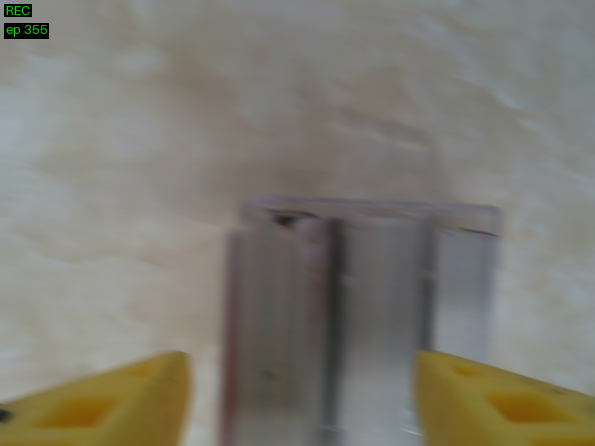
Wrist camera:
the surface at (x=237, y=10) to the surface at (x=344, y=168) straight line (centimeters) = 8.3
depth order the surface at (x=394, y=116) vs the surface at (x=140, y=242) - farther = surface at (x=394, y=116)
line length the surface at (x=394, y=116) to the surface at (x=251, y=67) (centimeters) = 7.1
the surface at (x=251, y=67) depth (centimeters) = 16.7
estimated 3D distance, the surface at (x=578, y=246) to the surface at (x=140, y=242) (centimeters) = 23.0
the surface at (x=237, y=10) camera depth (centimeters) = 16.5
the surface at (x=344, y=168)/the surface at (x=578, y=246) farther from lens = surface at (x=578, y=246)
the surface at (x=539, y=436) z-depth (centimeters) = 5.7
